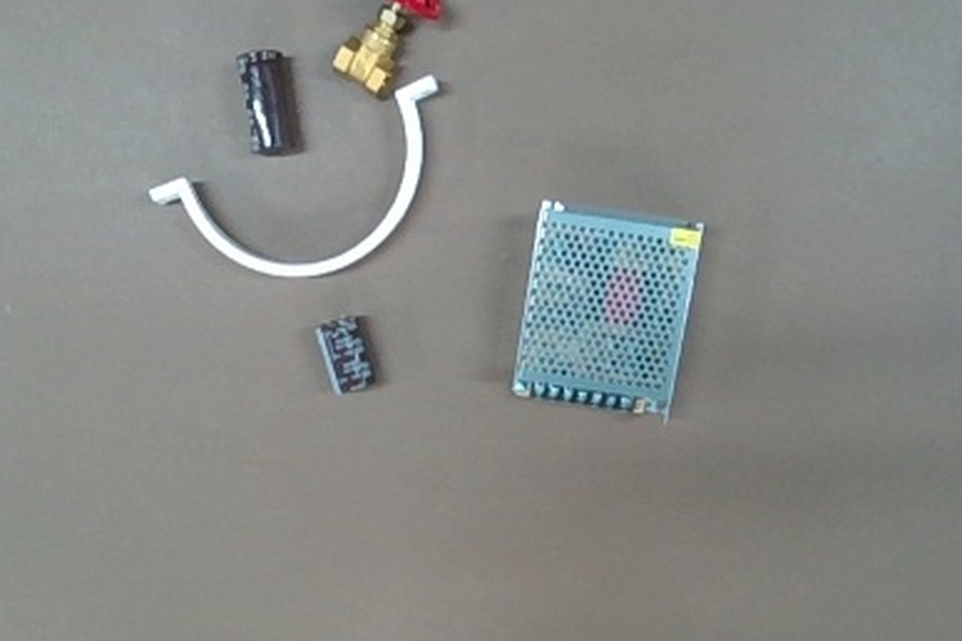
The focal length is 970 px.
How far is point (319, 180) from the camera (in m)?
0.640
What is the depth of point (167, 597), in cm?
69.3
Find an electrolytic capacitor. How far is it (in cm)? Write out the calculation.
Location: (267, 73)
Opposite edges: (260, 49), (278, 152)
Apparent size = sqrt((278 - 260)^2 + (152 - 49)^2) = 105 px
Physical size ≈ 6.4 cm
Depth = focal length * physical size / apparent size = 970 * 6.4 / 105 = 59.1 cm
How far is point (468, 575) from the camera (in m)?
0.680
